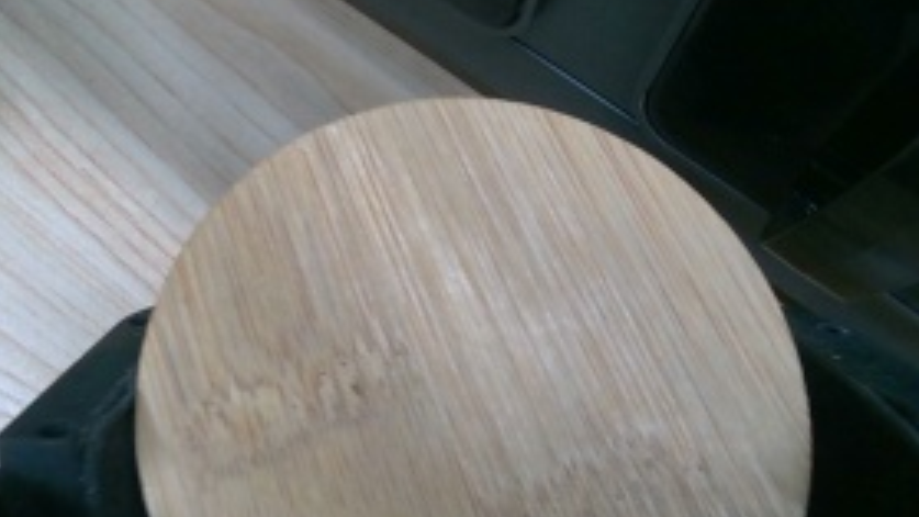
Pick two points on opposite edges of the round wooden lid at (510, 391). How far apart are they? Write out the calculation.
Physical size ~ 6.7 cm
Edges: (139, 391), (802, 391)
Size in the image = 802 - 139 = 663 px
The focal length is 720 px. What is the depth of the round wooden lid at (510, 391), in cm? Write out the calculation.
Depth = focal length * physical size / size in the image = 720 * 6.7 / 663 = 7.3 cm
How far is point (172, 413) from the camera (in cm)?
7.2
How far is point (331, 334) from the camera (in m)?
0.073
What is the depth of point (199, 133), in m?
0.199
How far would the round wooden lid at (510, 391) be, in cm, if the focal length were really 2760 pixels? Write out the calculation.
Depth = focal length * physical size / size in the image = 2760 * 6.7 / 663 = 27.9 cm
